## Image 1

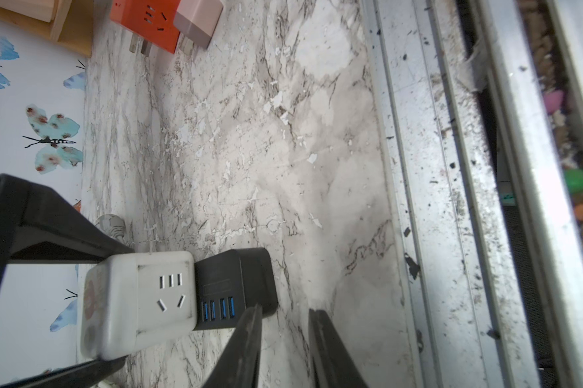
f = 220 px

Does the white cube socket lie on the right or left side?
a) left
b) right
a

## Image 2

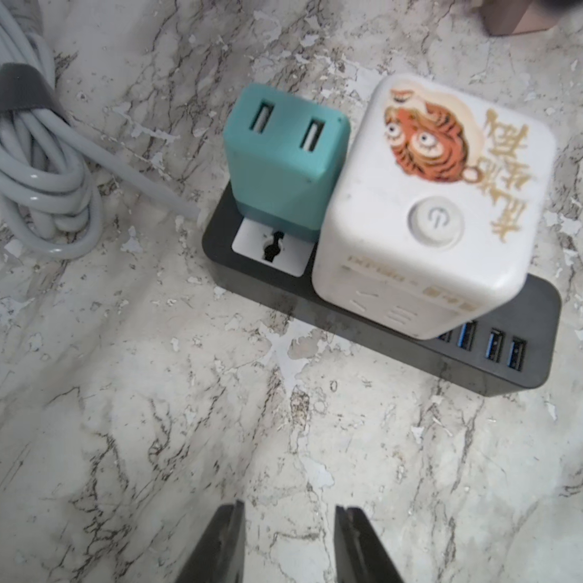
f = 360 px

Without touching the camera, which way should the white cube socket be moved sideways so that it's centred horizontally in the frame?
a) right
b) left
b

